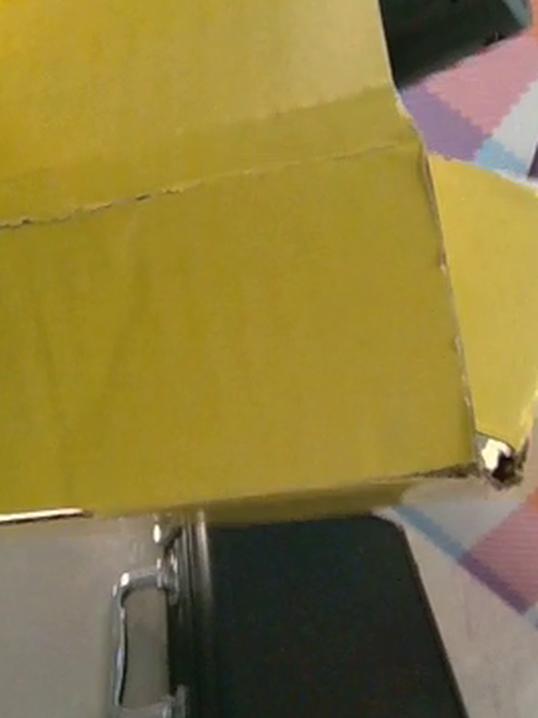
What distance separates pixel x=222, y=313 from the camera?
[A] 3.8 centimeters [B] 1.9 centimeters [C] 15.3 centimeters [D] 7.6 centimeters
[D] 7.6 centimeters

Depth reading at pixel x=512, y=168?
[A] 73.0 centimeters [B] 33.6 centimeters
[A] 73.0 centimeters

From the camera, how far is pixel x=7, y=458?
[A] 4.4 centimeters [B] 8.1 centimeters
[B] 8.1 centimeters

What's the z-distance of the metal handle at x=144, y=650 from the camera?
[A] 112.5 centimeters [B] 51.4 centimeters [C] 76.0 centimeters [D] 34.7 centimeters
[B] 51.4 centimeters

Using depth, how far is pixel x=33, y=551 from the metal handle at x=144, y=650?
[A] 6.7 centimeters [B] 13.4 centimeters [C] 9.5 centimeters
[C] 9.5 centimeters

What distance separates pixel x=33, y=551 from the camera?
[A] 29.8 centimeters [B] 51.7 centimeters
[B] 51.7 centimeters

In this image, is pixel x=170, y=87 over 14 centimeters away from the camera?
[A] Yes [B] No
[B] No

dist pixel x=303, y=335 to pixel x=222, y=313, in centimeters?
0.8 centimeters.

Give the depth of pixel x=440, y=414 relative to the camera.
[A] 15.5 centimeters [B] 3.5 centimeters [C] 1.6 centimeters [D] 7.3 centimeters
[D] 7.3 centimeters

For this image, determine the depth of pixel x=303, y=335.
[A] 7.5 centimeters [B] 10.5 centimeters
[A] 7.5 centimeters

